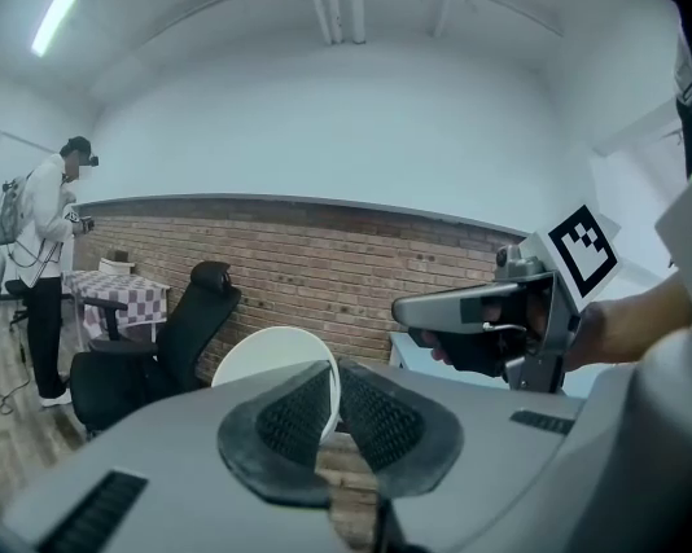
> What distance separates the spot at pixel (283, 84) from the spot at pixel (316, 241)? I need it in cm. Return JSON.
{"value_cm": 113.4}
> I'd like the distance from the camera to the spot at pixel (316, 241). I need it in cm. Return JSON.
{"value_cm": 110.1}
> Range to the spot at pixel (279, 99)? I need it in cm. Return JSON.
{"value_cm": 94.5}
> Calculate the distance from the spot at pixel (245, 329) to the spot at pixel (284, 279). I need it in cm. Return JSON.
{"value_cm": 42.7}
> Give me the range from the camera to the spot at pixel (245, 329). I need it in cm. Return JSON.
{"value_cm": 113.8}
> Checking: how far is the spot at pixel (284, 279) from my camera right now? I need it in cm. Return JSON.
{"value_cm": 111.7}
